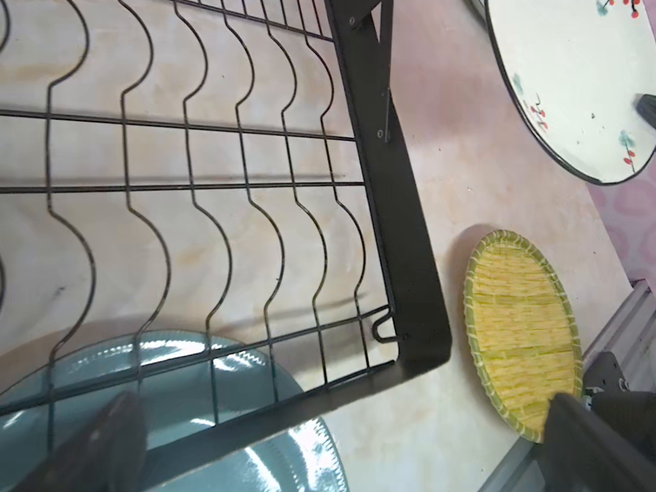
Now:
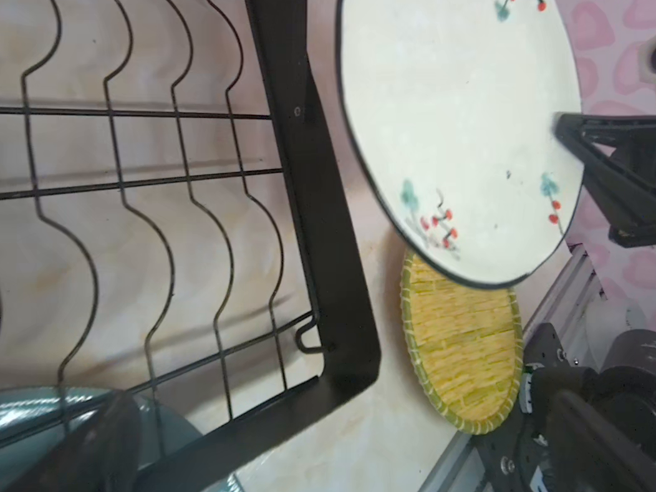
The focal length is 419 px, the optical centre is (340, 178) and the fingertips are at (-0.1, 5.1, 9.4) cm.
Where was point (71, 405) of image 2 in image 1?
[214, 349]
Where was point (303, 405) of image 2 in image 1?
[381, 379]
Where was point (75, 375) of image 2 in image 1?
[214, 329]
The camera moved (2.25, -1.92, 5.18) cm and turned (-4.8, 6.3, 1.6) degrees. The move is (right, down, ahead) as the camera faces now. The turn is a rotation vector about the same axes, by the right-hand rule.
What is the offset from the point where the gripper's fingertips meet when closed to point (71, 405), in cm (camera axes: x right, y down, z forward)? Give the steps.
Match in image 1: (214, 349)
Lens distortion: small
With the camera's turn undone = (214, 349) rotated by (4.8, -6.3, -1.6) degrees = (171, 319)
Disparity in x = 171 - 71 = 100 px
Pixels from centre = 171 - 340 = -169 px
Depth = (focal length * move right - pixels from centre * move ahead) / disparity = (419 * 2.25 - (-169) * 5.18) / 100 = (942.75 - (-875.42)) / 100 = 1818.17 / 100 = 18.2 cm
Right of the camera ≈ -11.7 cm
Down from the camera ≈ 9.3 cm
Offset = (right, down, depth) - fingertips = (-11.7, 9.3, 18.2) - (-0.1, 5.1, 9.4) = (-11.6, 4.2, 8.8) cm
If I closed now, would that point be between the fingertips? no
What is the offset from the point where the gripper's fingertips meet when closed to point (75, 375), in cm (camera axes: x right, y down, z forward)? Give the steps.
Match in image 1: (214, 329)
Lens distortion: small
With the camera's turn undone = (214, 329) rotated by (4.8, -6.3, -1.6) degrees = (170, 300)
Disparity in x = 170 - 75 = 95 px
Pixels from centre = 170 - 340 = -170 px
Depth = (focal length * move right - pixels from centre * move ahead) / disparity = (419 * 2.25 - (-170) * 5.18) / 95 = (942.75 - (-880.6)) / 95 = 1823.35 / 95 = 19.2 cm
Right of the camera ≈ -12.1 cm
Down from the camera ≈ 8.5 cm
Offset = (right, down, depth) - fingertips = (-12.1, 8.5, 19.2) - (-0.1, 5.1, 9.4) = (-12.0, 3.4, 9.8) cm
If I closed now, would that point be between the fingertips? no
